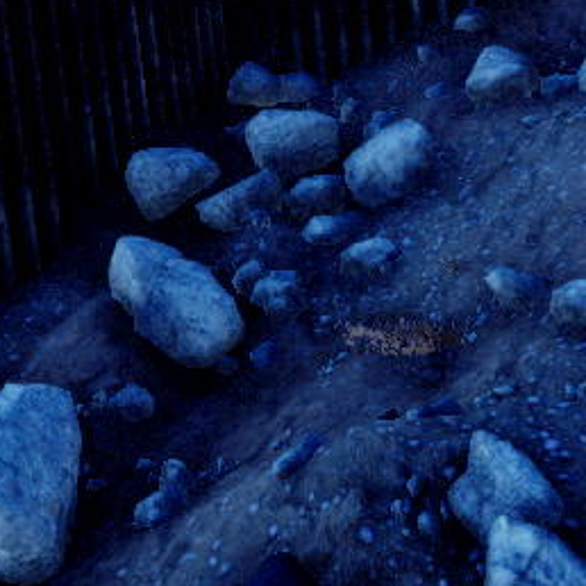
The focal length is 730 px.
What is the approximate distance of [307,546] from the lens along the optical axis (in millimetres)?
4768

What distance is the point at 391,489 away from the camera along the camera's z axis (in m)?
4.78

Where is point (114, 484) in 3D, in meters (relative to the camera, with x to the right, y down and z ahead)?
(-1.63, 1.66, 6.76)

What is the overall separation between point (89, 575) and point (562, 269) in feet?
15.1

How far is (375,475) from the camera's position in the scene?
15.9 ft

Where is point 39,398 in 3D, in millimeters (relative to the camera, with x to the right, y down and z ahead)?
(-2215, 894, 6333)

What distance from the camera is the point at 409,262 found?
8.50m

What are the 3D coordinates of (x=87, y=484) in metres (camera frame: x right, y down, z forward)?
(-1.84, 1.64, 6.63)

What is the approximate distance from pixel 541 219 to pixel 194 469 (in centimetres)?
415

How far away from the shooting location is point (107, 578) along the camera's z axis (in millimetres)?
5712

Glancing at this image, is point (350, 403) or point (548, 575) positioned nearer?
point (548, 575)

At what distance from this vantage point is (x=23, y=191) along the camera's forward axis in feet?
31.1

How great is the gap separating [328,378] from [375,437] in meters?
2.46

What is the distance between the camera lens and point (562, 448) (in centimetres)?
481

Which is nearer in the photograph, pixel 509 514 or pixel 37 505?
pixel 509 514

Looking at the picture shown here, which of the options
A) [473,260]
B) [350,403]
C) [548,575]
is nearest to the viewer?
[548,575]

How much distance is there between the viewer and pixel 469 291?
7489mm

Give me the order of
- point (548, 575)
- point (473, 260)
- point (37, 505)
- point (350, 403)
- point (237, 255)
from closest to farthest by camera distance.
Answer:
point (548, 575), point (37, 505), point (350, 403), point (473, 260), point (237, 255)

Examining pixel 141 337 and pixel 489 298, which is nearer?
pixel 489 298

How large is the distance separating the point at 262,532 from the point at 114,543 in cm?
171

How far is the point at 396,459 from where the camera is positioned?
487cm

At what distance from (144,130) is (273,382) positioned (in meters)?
5.89

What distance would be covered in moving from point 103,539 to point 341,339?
3.15 m
